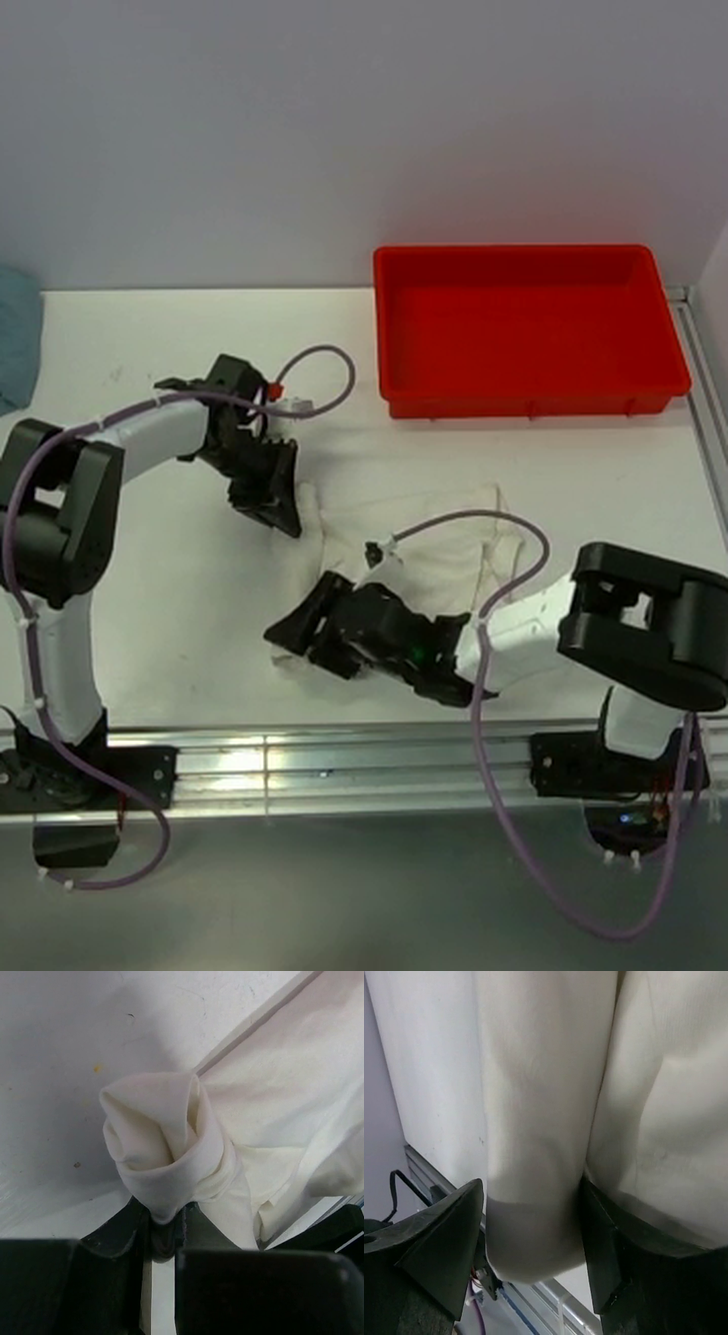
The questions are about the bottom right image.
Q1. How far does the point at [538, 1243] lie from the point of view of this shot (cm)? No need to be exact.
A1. 13

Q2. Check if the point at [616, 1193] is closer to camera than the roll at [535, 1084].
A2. no

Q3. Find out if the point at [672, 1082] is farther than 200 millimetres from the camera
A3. no

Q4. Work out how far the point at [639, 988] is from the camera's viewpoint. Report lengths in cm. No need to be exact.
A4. 10

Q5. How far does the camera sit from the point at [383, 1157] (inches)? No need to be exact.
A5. 23

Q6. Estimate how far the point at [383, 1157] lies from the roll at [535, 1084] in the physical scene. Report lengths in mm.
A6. 567

